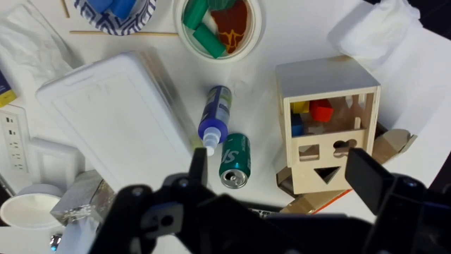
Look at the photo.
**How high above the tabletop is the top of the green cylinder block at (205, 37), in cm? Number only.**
2.7

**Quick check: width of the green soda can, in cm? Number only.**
6.1

